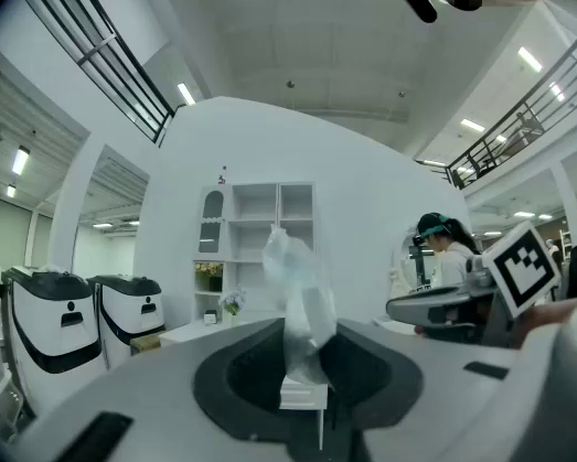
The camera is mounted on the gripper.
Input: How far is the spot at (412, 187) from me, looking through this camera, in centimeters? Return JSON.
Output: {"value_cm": 144.2}
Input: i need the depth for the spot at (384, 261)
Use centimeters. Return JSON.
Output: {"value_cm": 132.0}
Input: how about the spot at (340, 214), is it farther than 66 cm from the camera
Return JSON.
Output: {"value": true}
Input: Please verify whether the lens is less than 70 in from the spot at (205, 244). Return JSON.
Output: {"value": true}
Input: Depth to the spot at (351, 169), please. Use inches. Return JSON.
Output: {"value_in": 60.9}
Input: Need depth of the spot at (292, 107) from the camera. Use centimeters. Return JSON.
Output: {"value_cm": 405.3}
